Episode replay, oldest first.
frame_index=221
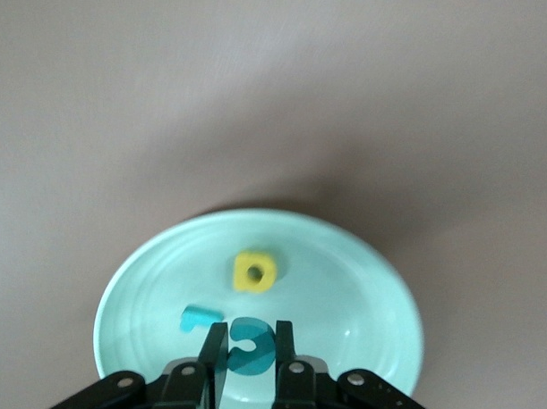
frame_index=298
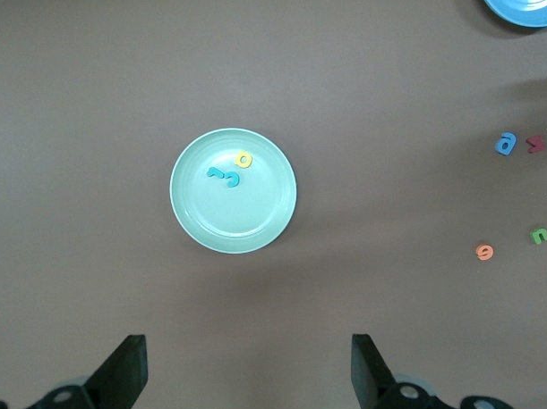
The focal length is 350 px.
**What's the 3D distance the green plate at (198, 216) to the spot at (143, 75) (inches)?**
9.3 inches

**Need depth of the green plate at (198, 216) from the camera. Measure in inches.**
22.3 inches

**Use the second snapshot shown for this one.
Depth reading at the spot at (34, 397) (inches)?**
24.7 inches

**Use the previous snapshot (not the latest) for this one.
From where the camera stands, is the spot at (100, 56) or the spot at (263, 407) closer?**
the spot at (100, 56)

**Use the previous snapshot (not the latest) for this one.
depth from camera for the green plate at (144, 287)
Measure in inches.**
8.1 inches

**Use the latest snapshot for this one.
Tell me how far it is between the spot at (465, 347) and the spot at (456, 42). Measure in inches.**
20.2 inches

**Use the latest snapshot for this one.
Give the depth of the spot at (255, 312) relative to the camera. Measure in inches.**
23.6 inches

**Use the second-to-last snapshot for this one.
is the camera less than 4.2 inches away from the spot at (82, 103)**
nope

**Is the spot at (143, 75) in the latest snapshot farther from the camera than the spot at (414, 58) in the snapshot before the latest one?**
yep

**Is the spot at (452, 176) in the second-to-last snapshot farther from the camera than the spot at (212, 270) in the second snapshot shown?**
nope

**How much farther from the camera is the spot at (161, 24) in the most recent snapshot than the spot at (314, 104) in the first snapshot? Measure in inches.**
13.4 inches

